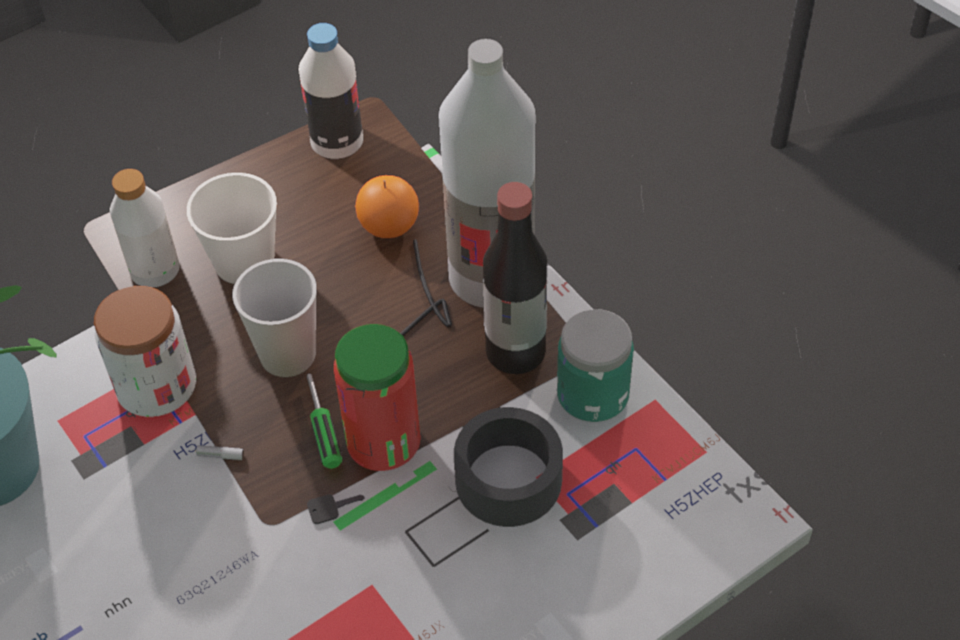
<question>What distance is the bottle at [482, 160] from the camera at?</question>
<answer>1.4m</answer>
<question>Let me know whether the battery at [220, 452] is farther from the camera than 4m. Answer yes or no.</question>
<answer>no</answer>
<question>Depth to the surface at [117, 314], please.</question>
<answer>1.4m</answer>
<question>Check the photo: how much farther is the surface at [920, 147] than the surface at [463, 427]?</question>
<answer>1.1m</answer>
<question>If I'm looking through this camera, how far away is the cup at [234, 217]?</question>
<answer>1.6m</answer>
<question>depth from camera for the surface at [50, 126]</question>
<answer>2.6m</answer>
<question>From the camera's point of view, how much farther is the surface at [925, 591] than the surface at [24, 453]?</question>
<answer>0.7m</answer>
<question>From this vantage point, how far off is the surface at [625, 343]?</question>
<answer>1.4m</answer>
